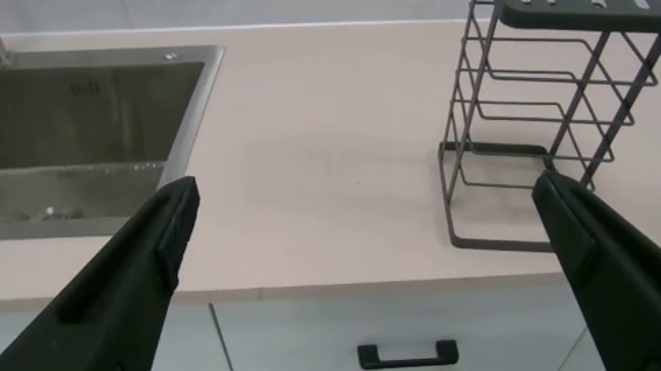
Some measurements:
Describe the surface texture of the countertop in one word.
Smooth
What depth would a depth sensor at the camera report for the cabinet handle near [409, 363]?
The cabinet handle near [409, 363] appears at a camera distance of 18 in.
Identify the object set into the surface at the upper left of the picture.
It is a metal sink.
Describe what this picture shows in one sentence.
Two dark gripper fingers reach over a pale kitchen counter with a metal sink on the left, a dark wire rack on the right, and a light cabinet front with a black handle below.
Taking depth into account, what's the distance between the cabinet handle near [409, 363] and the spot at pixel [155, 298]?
The distance separating the cabinet handle near [409, 363] and the spot at pixel [155, 298] is roughly 16 in.
